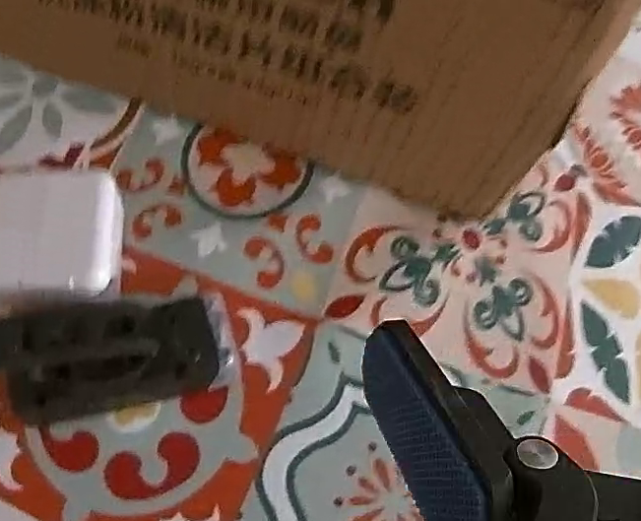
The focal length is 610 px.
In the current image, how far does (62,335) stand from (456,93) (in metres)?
0.128

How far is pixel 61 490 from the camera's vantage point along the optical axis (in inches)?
6.64

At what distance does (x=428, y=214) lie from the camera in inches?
9.04

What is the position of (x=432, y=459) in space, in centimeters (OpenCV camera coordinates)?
(1.9, 3.2, 9.3)

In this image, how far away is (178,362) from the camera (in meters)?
0.169

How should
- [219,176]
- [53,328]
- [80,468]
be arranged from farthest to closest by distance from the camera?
1. [219,176]
2. [80,468]
3. [53,328]

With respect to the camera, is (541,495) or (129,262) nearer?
(541,495)

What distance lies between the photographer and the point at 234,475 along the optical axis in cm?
18.1

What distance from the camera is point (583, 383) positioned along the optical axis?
8.35 inches

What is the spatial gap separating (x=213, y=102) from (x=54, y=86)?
7.3 cm

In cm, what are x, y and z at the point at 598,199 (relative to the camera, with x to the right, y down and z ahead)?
(12.3, -2.2, 24.6)

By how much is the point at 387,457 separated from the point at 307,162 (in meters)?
0.111

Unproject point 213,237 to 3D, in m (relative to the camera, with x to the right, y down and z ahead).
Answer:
(-0.037, -0.008, 0.210)

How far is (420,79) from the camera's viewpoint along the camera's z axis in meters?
0.170

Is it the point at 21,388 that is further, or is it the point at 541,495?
the point at 21,388

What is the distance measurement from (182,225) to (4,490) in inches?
4.35

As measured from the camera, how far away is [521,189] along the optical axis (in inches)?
9.45

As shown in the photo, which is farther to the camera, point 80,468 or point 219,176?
point 219,176

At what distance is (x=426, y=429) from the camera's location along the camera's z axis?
95 mm

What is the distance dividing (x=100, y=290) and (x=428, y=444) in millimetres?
115

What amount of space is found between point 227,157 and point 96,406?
10.5 cm

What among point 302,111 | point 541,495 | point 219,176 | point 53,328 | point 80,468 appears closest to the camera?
point 541,495

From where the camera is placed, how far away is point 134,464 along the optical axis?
17.7cm
